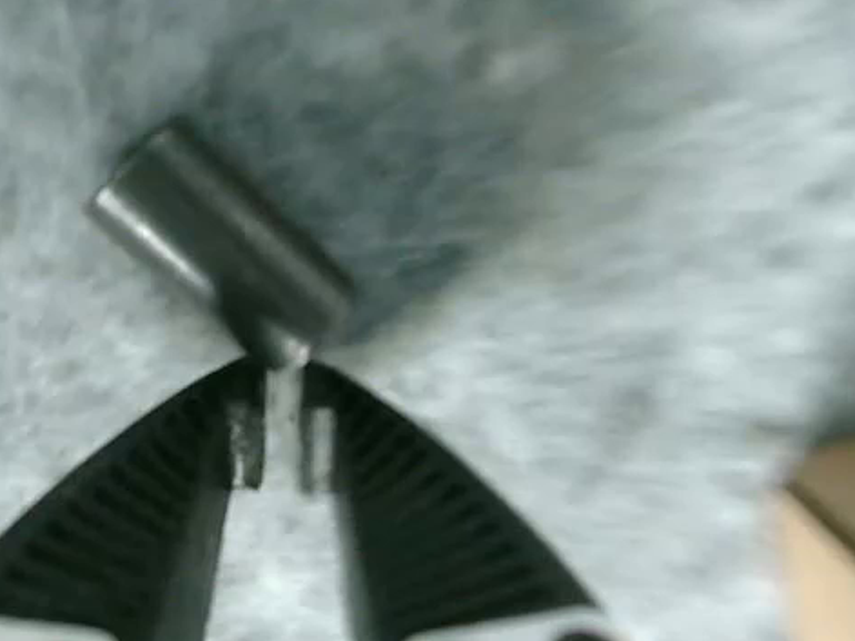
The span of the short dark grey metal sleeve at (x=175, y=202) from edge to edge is 1.7 cm.
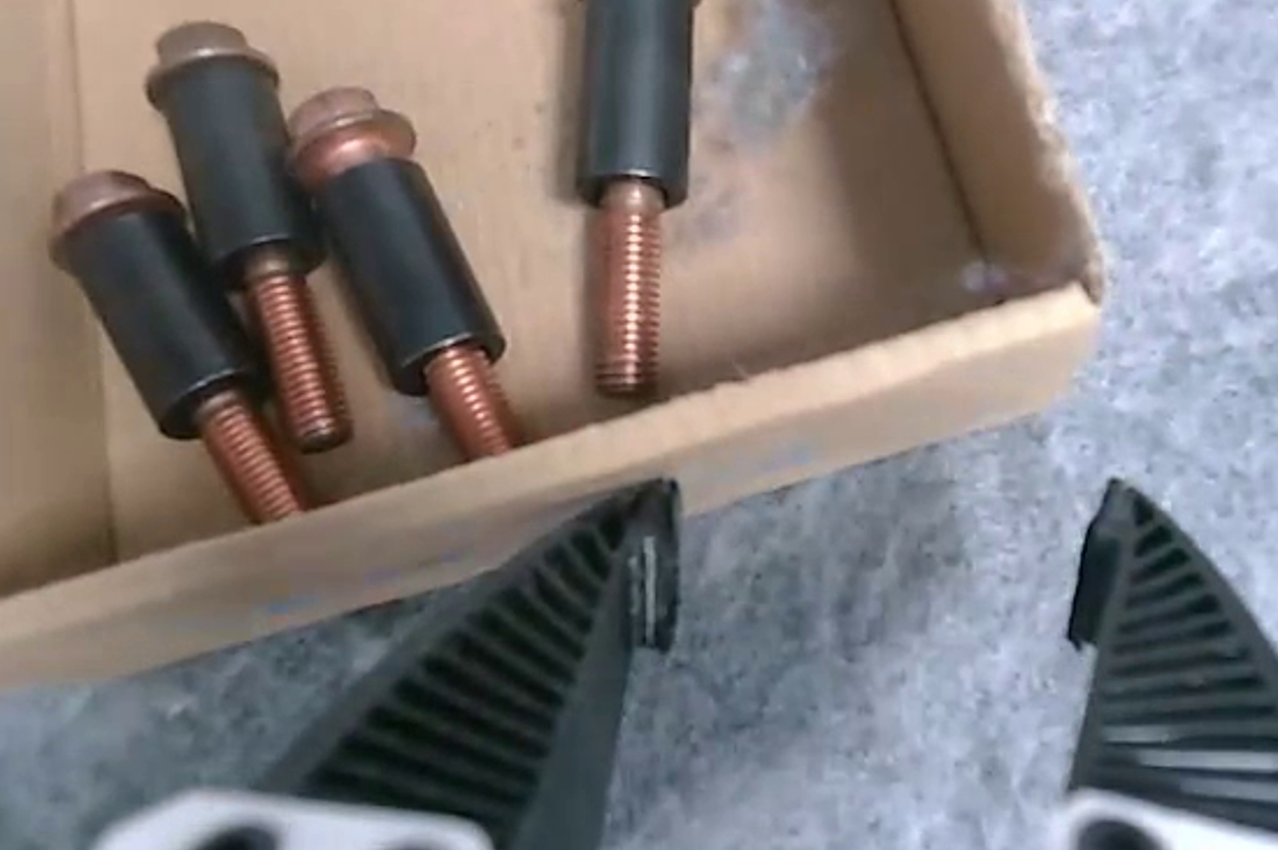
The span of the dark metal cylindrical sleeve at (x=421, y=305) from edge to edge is 1.7 cm.
